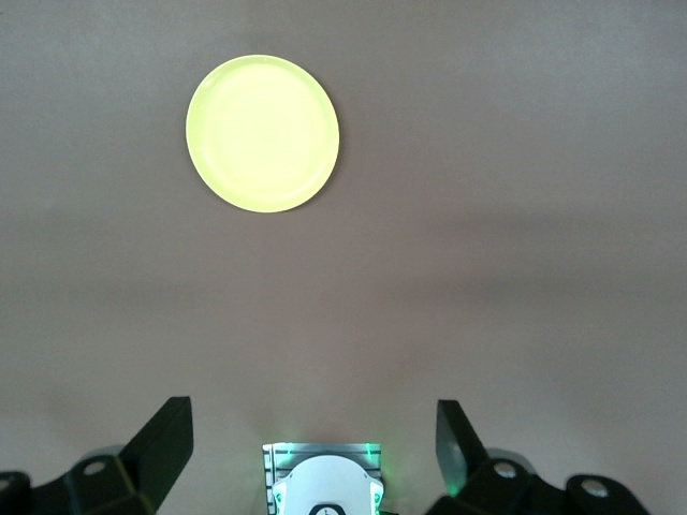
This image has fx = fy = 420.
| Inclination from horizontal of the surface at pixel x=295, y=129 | 2 deg |
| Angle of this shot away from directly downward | 18 deg |
